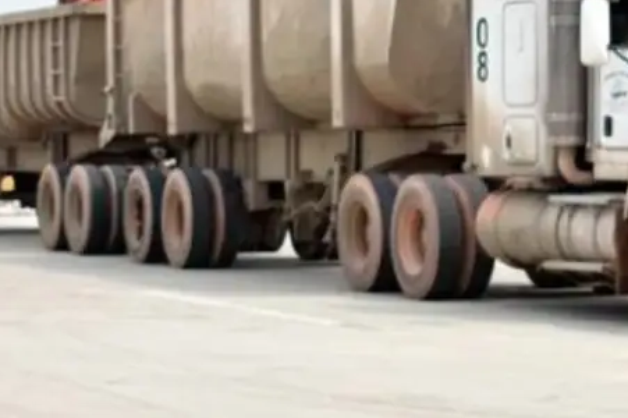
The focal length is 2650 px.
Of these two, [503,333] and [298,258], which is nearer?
[503,333]

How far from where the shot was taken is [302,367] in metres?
16.4

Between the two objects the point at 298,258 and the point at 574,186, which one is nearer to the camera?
the point at 574,186

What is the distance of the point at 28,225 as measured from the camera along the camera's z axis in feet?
138

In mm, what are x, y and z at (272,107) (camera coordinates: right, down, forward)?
(-425, -1027, 26948)

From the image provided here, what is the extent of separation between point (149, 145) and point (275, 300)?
9.05 m

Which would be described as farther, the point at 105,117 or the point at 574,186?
the point at 105,117

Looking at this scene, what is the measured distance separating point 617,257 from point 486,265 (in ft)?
8.85

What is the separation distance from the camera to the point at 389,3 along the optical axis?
23021 millimetres

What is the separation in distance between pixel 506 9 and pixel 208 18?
23.1 feet

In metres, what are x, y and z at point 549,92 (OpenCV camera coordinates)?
(1.87, -0.93, 21.07)

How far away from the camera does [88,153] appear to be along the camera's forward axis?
33.0 meters

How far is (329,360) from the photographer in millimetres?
16870

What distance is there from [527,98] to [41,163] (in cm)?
1532

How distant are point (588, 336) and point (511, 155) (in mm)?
3007

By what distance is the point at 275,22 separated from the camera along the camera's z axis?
2601 cm

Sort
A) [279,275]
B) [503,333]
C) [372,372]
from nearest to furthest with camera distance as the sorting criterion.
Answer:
[372,372] < [503,333] < [279,275]

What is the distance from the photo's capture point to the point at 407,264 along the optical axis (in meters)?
23.0

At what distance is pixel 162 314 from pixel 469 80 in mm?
3431

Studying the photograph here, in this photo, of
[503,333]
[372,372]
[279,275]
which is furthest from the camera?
[279,275]

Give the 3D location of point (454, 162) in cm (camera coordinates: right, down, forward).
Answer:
(130, -43, 2442)

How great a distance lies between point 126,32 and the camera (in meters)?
31.0

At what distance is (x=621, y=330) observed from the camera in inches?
770
